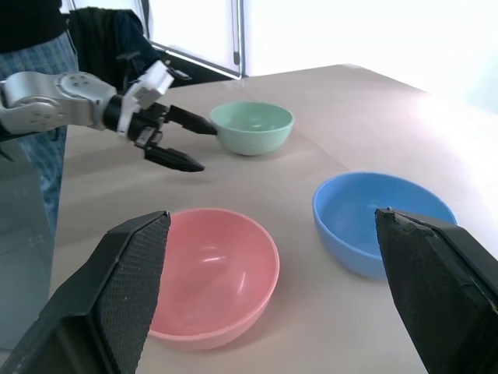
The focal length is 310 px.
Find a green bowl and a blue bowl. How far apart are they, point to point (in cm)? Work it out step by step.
Green bowl: pixel (246, 121), depth ≈ 54.9 cm
Blue bowl: pixel (346, 200), depth ≈ 35.0 cm
Offset across the image ≈ 17.5 cm
Depth offset = 54.9 - 35.0 = 19.9 cm
Total distance = √(offset across the image² + depth offset²) = √(17.5² + 19.9²) = 26.5 cm
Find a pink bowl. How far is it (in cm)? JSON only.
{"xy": [222, 265], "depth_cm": 30.4}
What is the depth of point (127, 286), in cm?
6.9
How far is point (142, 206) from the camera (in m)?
0.380
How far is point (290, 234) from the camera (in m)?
0.342
